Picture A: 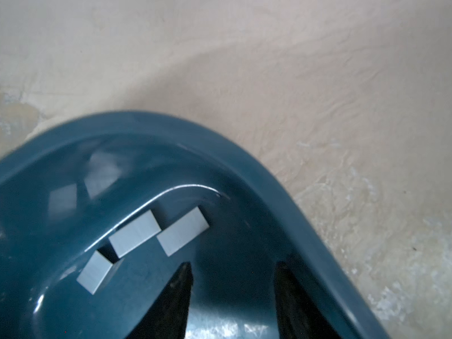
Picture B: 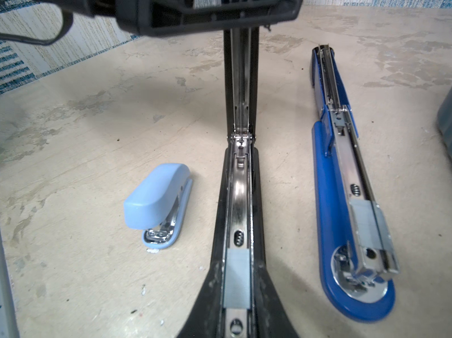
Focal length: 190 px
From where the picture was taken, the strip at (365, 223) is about 10.0 cm away.
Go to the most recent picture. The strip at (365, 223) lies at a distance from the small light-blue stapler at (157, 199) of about 12.3 cm.
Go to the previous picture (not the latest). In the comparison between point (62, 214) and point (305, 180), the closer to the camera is point (62, 214).
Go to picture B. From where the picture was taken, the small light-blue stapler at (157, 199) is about 12.6 cm away.
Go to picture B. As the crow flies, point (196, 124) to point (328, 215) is 16.9 cm.
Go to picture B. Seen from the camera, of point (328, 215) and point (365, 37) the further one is point (365, 37).
